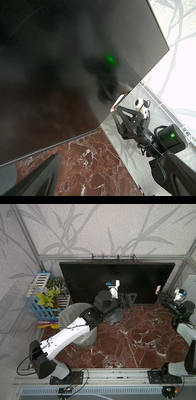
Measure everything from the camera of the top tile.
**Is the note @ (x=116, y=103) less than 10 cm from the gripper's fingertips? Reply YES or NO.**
NO.

